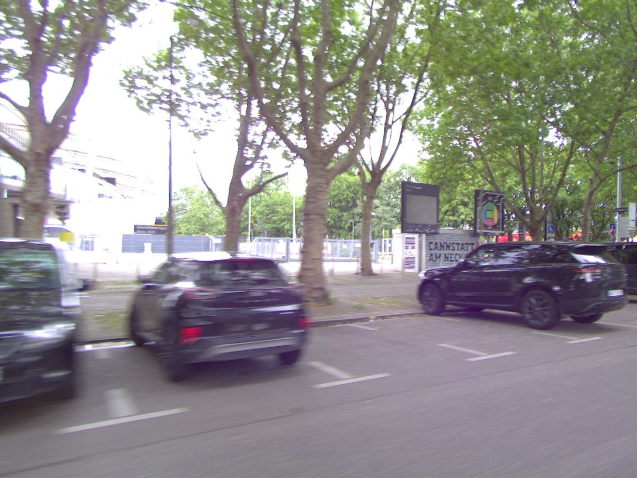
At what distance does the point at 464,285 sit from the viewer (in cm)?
1035

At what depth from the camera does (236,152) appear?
17839mm

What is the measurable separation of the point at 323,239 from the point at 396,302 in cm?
275

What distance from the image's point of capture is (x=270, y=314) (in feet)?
17.0

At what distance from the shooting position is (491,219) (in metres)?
27.9

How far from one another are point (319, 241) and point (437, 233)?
16.3 m

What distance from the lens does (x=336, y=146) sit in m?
11.8

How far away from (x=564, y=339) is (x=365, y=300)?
581 cm

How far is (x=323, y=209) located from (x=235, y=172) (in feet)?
23.4

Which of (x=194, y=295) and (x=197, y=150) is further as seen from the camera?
(x=197, y=150)

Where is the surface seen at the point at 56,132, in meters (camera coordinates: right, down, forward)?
(-8.89, -3.46, 14.73)

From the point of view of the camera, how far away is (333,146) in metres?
11.6

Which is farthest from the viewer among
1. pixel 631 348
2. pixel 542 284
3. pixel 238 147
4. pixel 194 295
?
pixel 238 147

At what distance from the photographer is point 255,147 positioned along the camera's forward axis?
743 inches

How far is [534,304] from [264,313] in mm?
6394

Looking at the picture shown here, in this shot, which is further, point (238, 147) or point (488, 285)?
point (238, 147)

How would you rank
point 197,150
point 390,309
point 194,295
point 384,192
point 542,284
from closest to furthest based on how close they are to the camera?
point 194,295, point 542,284, point 390,309, point 197,150, point 384,192

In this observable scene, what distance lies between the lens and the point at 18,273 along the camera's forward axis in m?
6.51

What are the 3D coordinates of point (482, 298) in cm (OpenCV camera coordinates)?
(383, 133, 997)

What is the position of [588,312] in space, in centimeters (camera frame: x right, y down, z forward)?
(602, 156, 946)

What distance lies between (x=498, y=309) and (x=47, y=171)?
587 inches

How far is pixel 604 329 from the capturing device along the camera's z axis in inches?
322

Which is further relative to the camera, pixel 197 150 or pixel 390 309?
pixel 197 150
